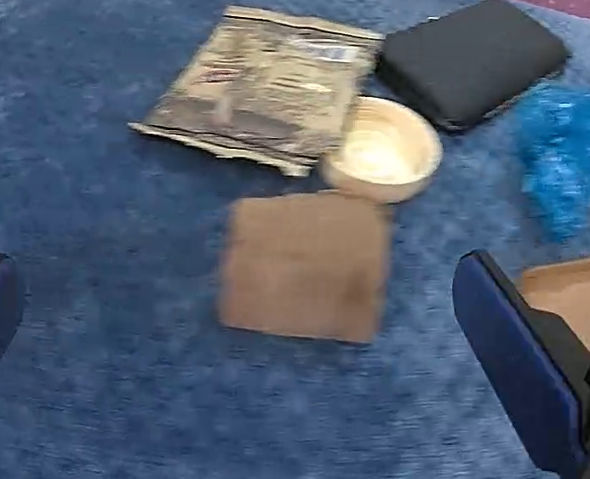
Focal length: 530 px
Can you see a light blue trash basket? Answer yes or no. No
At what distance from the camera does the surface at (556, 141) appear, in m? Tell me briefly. Around 0.236 meters.
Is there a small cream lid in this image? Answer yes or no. Yes
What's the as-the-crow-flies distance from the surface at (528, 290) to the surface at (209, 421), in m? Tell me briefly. About 0.141 meters, straight-line.
